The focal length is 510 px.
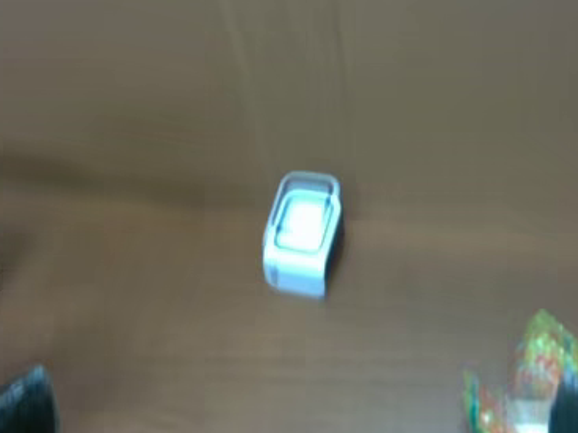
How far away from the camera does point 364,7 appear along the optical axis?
1.873 feet

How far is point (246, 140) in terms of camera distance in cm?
76.8

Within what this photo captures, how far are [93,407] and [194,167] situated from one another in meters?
0.387

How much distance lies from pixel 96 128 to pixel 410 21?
544 mm

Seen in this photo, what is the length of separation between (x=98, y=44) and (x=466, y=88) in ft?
1.674

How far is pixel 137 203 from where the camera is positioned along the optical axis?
0.927 meters

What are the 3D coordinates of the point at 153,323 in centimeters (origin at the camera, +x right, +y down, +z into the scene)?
(-18.8, 14.9, 71.8)

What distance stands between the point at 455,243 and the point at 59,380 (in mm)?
568

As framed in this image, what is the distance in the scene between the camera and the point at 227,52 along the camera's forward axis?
2.202 ft

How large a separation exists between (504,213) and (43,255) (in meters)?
0.738

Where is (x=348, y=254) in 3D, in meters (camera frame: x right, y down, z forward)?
(0.087, 0.054, 0.739)

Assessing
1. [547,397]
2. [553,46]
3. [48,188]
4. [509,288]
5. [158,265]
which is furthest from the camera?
[48,188]

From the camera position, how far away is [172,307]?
0.733m

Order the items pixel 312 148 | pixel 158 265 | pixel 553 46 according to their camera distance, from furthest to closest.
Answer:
pixel 158 265
pixel 312 148
pixel 553 46

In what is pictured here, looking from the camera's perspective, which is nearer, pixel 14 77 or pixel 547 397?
pixel 547 397

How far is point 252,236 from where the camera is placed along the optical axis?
31.74 inches

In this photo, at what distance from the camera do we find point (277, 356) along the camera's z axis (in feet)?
2.100

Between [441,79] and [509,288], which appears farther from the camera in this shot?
[509,288]

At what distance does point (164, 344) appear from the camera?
27.13 inches

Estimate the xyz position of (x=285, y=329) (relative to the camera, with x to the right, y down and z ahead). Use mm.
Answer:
(-4, 147, 667)

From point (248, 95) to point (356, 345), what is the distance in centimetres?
36.4

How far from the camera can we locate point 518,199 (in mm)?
681
